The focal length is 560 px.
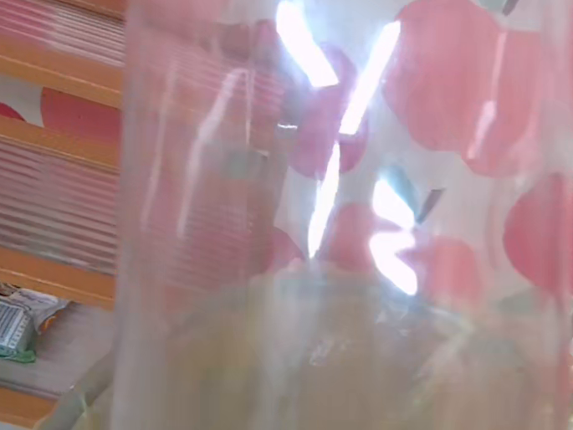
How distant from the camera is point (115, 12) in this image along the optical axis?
338 millimetres

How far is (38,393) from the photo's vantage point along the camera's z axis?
1.523 ft

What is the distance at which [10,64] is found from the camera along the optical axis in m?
0.269

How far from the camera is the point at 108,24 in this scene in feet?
1.074

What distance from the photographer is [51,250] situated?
1.280ft
